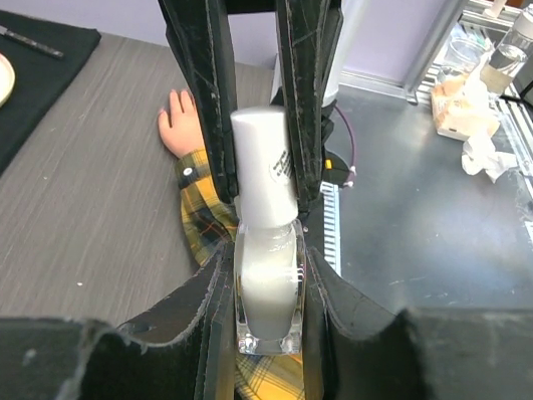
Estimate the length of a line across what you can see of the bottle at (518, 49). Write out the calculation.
Real span ≈ 6.2 cm
Edges: (503, 39), (528, 56)
Span in the image = √((528 − 503)² + (56 − 39)²) = 30 px
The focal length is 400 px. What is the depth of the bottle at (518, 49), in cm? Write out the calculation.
Depth = focal length × real span ÷ span in the image = 400 × 6.2 ÷ 30 = 82.7 cm
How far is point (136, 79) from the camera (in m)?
0.694
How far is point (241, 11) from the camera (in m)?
0.146
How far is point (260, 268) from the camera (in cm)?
10.7
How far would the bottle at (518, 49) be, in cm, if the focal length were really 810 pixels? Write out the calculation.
Depth = focal length × real span ÷ span in the image = 810 × 6.2 ÷ 30 = 167.4 cm
